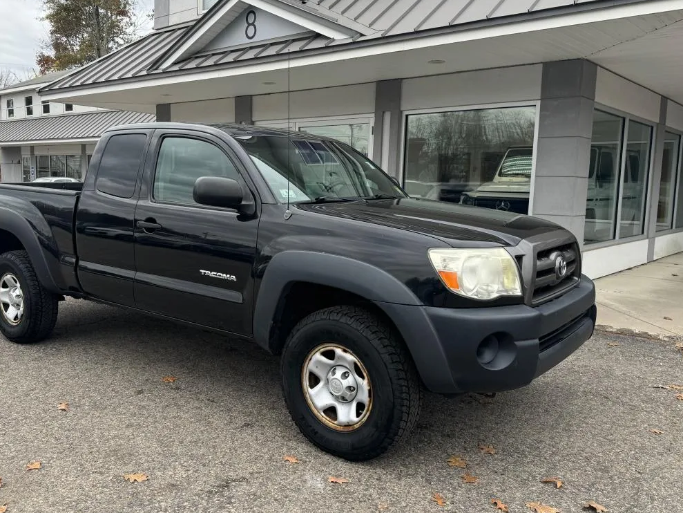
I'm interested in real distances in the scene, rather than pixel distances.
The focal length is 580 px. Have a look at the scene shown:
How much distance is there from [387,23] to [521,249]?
17.0 feet

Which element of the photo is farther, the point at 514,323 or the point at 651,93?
the point at 651,93

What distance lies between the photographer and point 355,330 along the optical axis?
321 centimetres

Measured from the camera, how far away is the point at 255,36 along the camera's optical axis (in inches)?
370

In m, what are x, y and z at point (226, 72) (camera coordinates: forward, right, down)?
(9.02, -1.80, -2.89)

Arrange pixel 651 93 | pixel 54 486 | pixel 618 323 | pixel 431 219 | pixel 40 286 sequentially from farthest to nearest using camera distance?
pixel 651 93 → pixel 618 323 → pixel 40 286 → pixel 431 219 → pixel 54 486

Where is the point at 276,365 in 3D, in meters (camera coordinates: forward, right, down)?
(4.98, -0.56, 0.93)

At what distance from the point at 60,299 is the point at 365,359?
3.41 metres

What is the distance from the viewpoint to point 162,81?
994cm

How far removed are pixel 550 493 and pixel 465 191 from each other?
20.1ft

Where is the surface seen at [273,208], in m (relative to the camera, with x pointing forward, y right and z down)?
(3.63, -0.43, -0.30)

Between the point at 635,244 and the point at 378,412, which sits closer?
the point at 378,412

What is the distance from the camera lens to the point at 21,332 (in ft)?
16.7

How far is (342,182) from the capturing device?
432 cm

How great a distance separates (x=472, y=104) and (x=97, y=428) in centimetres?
674

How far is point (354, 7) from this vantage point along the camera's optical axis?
28.6ft

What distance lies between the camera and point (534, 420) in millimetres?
4113

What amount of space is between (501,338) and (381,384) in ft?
2.20

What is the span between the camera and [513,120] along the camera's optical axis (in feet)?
26.9

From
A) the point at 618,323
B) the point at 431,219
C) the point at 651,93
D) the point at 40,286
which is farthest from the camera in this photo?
the point at 651,93

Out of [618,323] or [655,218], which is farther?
[655,218]

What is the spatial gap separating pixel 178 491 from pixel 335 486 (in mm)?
825

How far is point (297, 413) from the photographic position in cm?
352
